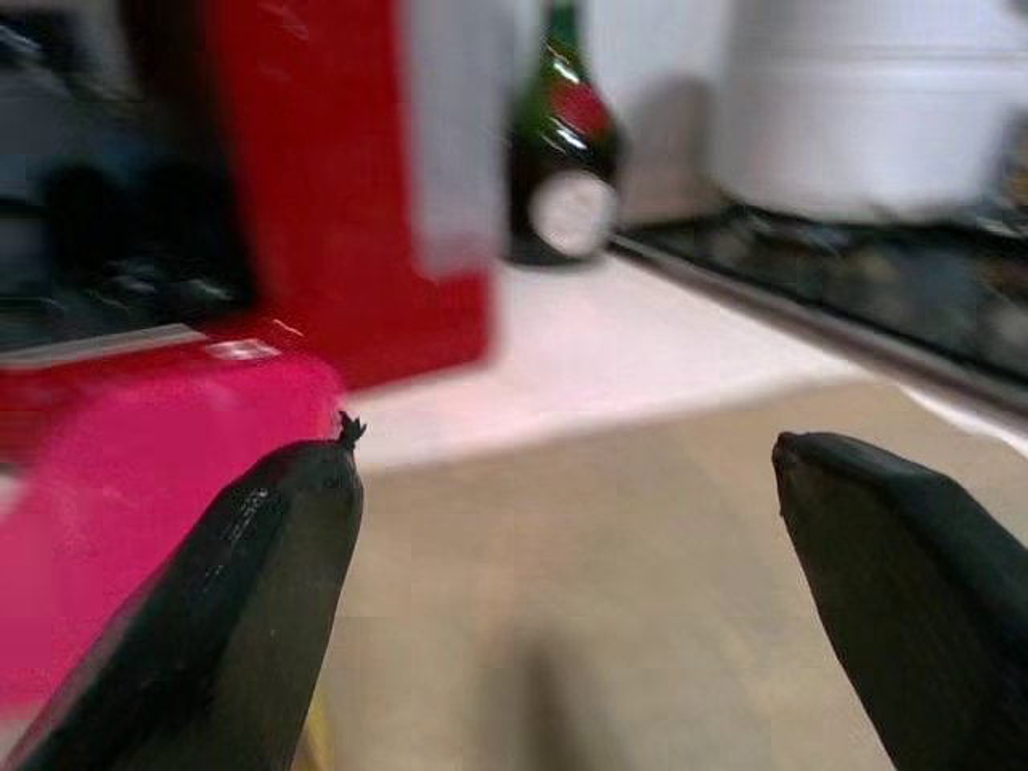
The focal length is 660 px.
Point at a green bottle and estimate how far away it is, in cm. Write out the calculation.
Position in the image: (566, 143)
Opposite edges: (511, 132), (617, 134)
Span in pixels = √((617 - 511)² + (134 - 132)²) = 106 px
Real span ≈ 7.5 cm
Distance = focal length · real span / span in pixels = 660 · 7.5 / 106 = 46.7 cm
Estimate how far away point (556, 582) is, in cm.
20.9
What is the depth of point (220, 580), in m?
0.062
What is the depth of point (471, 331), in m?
0.335
